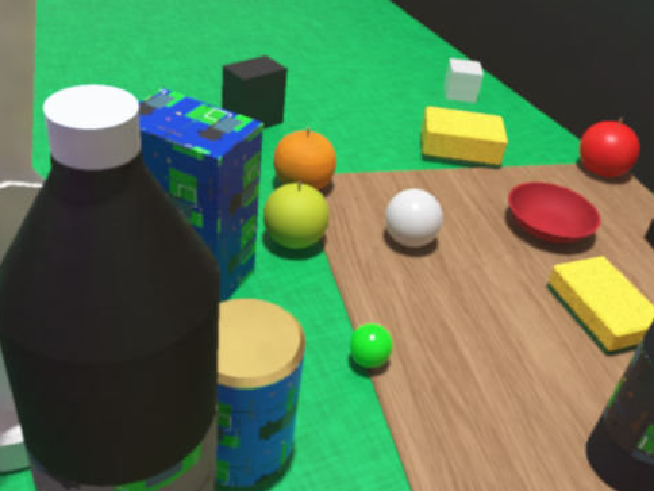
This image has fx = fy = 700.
1. From the camera, how far is the bowl located at (x=553, y=211)?
A) 325.0 cm B) 157.7 cm C) 76.5 cm D) 670.1 cm
C)
2. Let me know the depth of point (x=166, y=411).
A) 60.2 cm B) 6.4 cm C) 13.5 cm D) 28.5 cm
D)
3. Find the depth of the block located at (x=462, y=80).
A) 160.8 cm B) 94.9 cm
B)
4. What is the depth value of the ball located at (x=370, y=345)?
A) 113.9 cm B) 238.0 cm C) 54.5 cm D) 497.1 cm
C)
